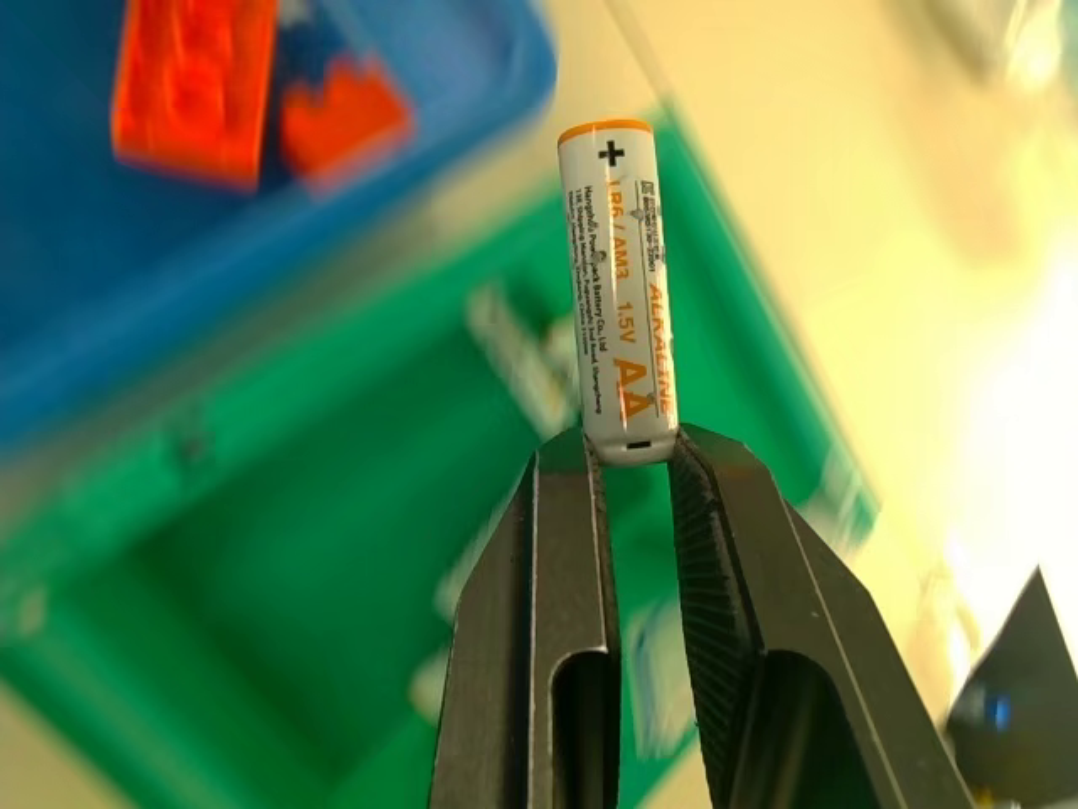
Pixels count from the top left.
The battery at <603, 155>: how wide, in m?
Roughly 0.013 meters
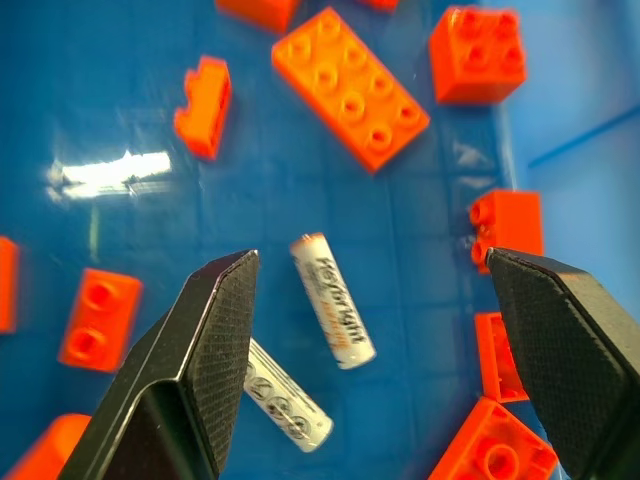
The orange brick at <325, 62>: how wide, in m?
Roughly 0.032 meters
